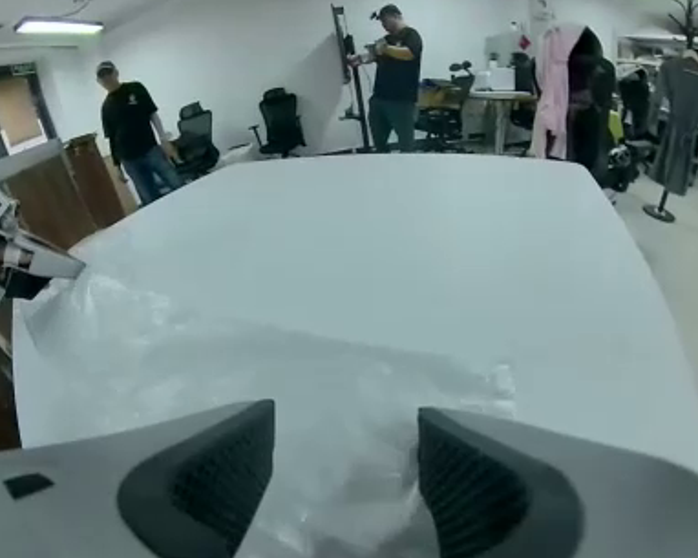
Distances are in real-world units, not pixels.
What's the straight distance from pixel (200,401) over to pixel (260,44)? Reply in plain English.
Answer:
Looks like 412.0 cm.
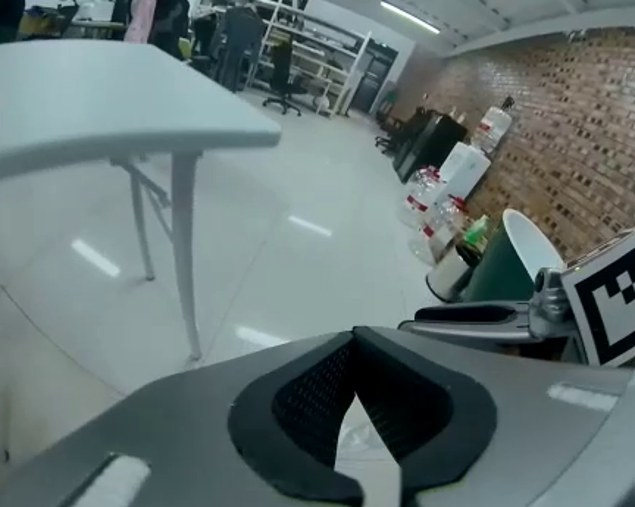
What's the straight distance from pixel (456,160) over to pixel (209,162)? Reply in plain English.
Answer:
Looks like 207.0 cm.
